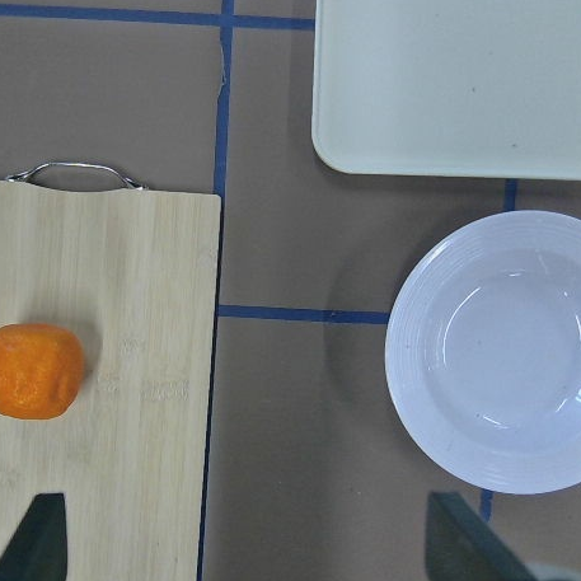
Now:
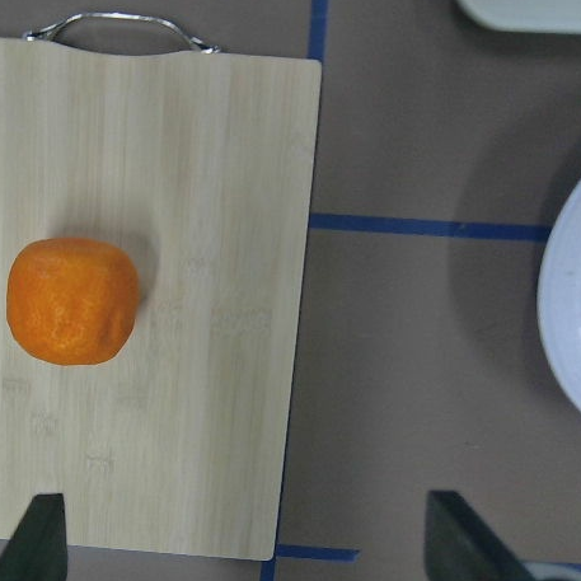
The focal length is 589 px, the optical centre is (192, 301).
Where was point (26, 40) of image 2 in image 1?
[8, 181]
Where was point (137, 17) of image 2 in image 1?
[89, 165]
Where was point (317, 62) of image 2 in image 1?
[217, 196]
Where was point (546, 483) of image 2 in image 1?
[421, 525]
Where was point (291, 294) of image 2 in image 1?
[205, 367]
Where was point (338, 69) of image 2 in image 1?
[236, 200]
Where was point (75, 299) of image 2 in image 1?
[32, 366]
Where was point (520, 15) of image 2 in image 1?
[360, 165]
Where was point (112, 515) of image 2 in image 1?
hidden
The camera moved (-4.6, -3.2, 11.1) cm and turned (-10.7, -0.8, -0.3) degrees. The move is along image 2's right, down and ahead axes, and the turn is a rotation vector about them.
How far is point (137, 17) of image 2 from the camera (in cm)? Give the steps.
In image 1: (89, 165)
Lens distortion: small
Without the rotation = (89, 165) rotated by (10.7, 0.8, 0.3) degrees = (92, 42)
Disparity in x = 92 - 137 = -45 px
Pixels from centre = 92 - 192 = -100 px
Depth = (focal length * move right - pixels from centre * move ahead) / disparity = (589 * (-4.6) - (-100) * 11.1) / (-45) = (-2709.4 - (-1110)) / (-45) = -1599.4 / (-45) = 35.5 cm
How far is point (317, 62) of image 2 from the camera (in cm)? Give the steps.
In image 1: (217, 196)
Lens distortion: small
Without the rotation = (217, 196) rotated by (10.7, 0.8, 0.3) degrees = (228, 77)
Disparity in x = 228 - 317 = -89 px
Pixels from centre = 228 - 192 = 36 px
Depth = (focal length * move right - pixels from centre * move ahead) / disparity = (589 * (-4.6) - 36 * 11.1) / (-89) = (-2709.4 - 399.6) / (-89) = -3109 / (-89) = 34.9 cm
